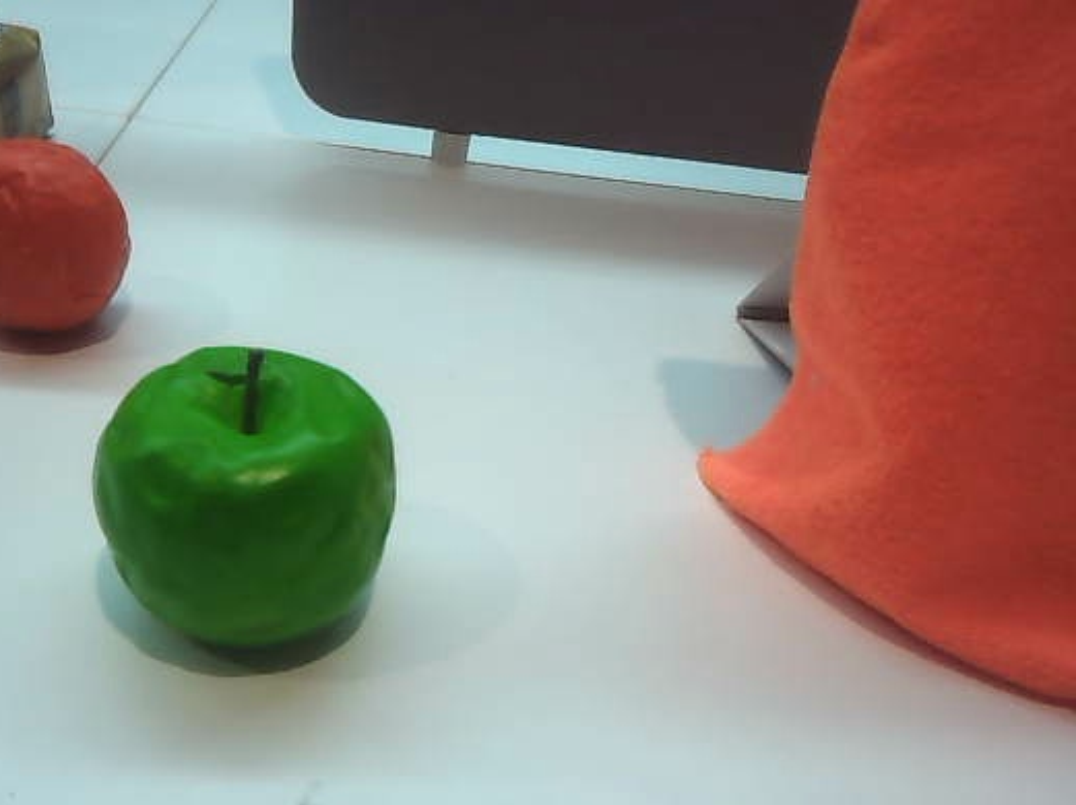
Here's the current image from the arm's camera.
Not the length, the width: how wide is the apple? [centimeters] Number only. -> 7.8
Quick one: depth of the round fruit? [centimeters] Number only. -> 34.1
